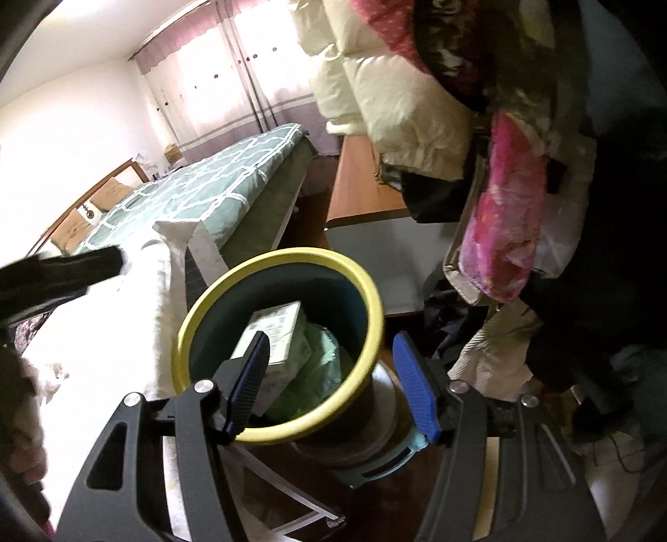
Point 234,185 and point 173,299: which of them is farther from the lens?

point 234,185

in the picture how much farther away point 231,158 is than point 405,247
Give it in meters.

0.991m

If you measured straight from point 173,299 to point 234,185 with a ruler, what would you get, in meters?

0.881m

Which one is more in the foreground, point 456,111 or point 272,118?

point 456,111

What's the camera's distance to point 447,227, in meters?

0.565m

